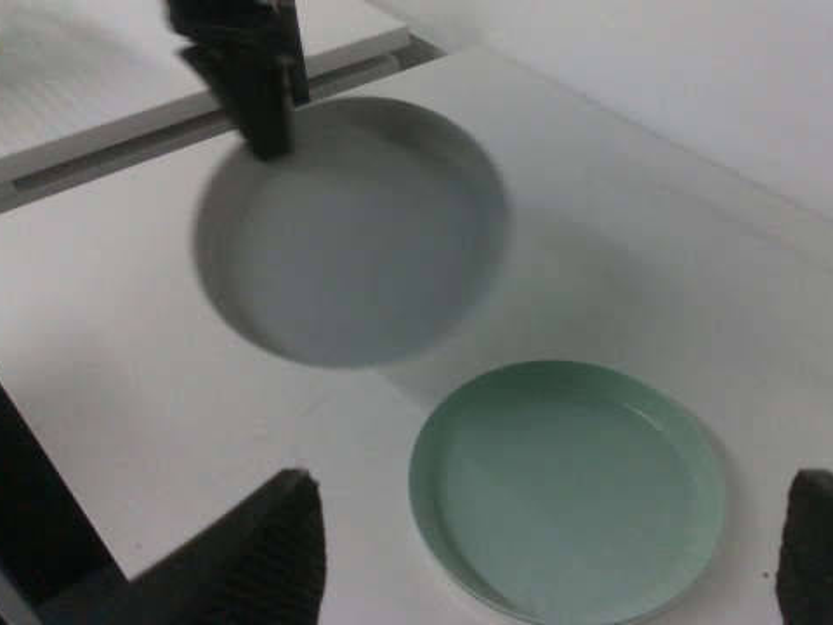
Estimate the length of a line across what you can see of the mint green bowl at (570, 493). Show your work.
Real span ≈ 17.9 cm
Edge pixels: (410, 493), (722, 493)
Span in the image = 722 − 410 = 312 px
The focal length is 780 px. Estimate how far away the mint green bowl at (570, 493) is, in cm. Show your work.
Distance = focal length × real span / span in the image = 780 × 17.9 / 312 = 44.7 cm
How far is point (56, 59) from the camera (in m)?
0.884
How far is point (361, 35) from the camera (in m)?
0.970
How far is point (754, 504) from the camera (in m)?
0.464
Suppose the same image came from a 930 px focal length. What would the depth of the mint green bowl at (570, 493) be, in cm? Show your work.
Distance = focal length × real span / span in the image = 930 × 17.9 / 312 = 53.4 cm
